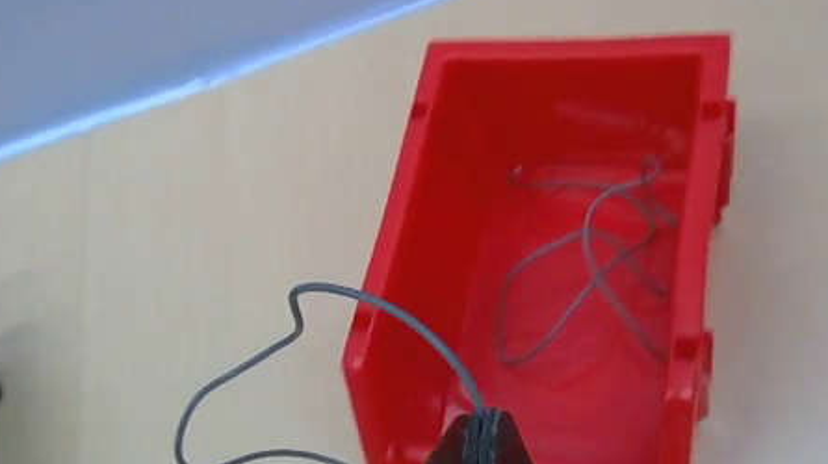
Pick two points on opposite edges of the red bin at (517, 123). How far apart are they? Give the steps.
Real size ≈ 11.6 cm
Edges: (372, 257), (703, 290)
Apparent size = √((703 − 372)² + (290 − 257)²) = 333 px
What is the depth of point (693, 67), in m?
0.268
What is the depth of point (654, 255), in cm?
32.1
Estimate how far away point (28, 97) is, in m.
0.427
